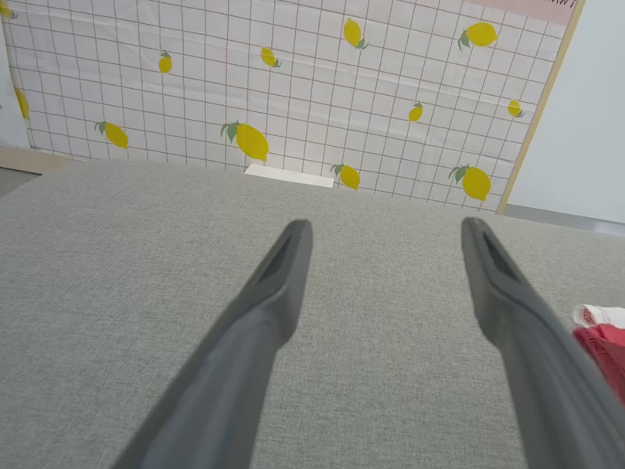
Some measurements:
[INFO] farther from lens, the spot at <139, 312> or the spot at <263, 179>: the spot at <263, 179>
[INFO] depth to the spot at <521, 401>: 0.067 metres
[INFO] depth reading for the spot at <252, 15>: 0.791 metres
